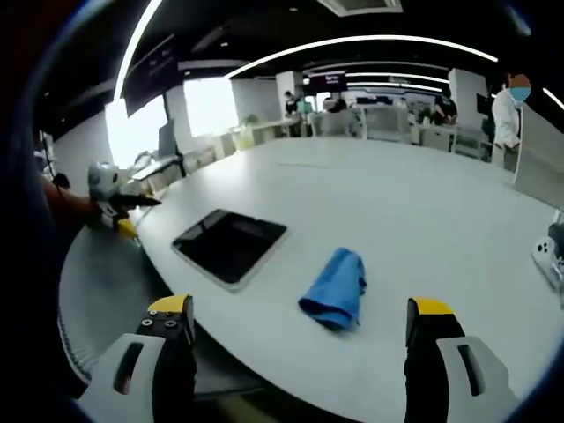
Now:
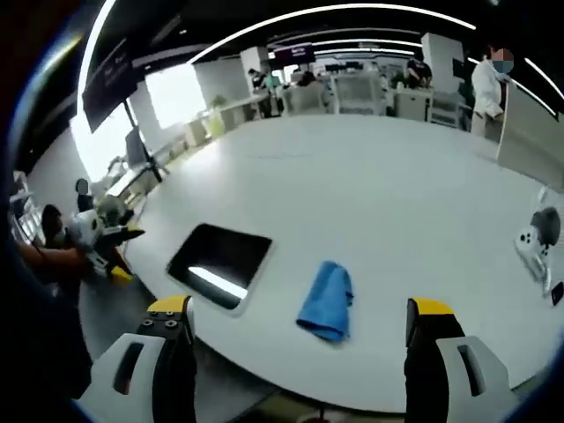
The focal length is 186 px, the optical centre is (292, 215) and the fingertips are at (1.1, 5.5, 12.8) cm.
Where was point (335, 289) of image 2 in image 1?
[348, 273]
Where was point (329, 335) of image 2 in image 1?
[337, 319]
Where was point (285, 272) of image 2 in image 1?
[295, 256]
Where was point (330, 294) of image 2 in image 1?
[342, 277]
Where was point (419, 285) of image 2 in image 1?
[429, 287]
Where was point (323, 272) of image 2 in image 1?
[337, 256]
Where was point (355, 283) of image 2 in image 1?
[368, 272]
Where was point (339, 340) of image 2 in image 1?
[346, 329]
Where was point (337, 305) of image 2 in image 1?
[349, 289]
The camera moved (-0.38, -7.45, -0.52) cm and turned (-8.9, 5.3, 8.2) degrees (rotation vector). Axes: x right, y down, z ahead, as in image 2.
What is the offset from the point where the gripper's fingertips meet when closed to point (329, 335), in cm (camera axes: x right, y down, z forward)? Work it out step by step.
In image 1: (337, 319)
Lens distortion: too large to triangulate
Depth ~ 19.1 cm
Right of the camera ~ 4.5 cm
Down from the camera ~ 14.8 cm
Offset = (right, down, depth) - fingertips = (4.5, 14.8, 19.1) - (1.1, 5.5, 12.8) = (3.4, 9.3, 6.3) cm
Between the fingers? no
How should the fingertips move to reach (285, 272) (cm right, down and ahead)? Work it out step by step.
In image 1: (295, 256)
Lens distortion: small
Corrected for the turn = (295, 256) rotated by (8.9, -5.3, -8.2) degrees = (282, 227)
Disparity in y = 227 - 272 = -45 px
Pixels from centre = 227 - 215 = 12 px
Depth = (focal length * move down - pixels from centre * move ahead) / disparity = (186 * (-7.45) - 12 * (-0.52)) / (-45) = (-1385.7 - (-6.24)) / (-45) = -1379.46 / (-45) = 30.7 cm
Right of the camera ~ -1.2 cm
Down from the camera ~ 9.8 cm
Offset = (right, down, depth) - fingertips = (-1.2, 9.8, 30.7) - (1.1, 5.5, 12.8) = (-2.3, 4.3, 17.9) cm
Between the fingers? no
